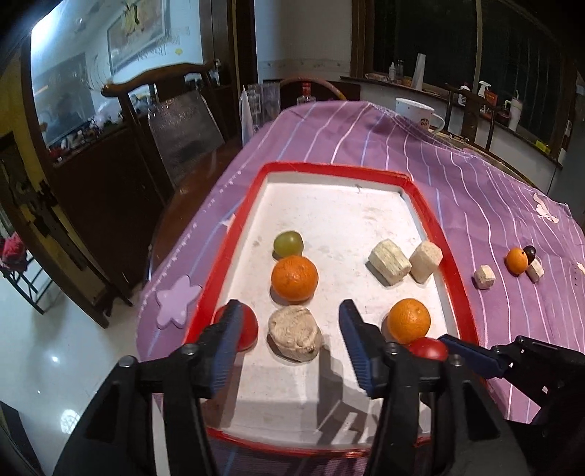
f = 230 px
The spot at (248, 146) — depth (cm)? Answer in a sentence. Relative to the camera, the spot at (248, 146) sits at a depth of 35.4 cm.
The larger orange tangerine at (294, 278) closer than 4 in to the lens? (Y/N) N
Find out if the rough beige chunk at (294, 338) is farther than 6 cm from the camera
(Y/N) Y
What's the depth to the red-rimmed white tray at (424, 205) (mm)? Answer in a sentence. From the viewpoint of this photo, the red-rimmed white tray at (424, 205) is 227 mm away.
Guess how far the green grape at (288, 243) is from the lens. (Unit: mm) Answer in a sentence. The green grape at (288, 243) sits 196 mm from the camera.
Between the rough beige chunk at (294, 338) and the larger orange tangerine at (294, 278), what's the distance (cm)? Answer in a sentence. Going straight from the rough beige chunk at (294, 338) to the larger orange tangerine at (294, 278) covers 4.5 cm.
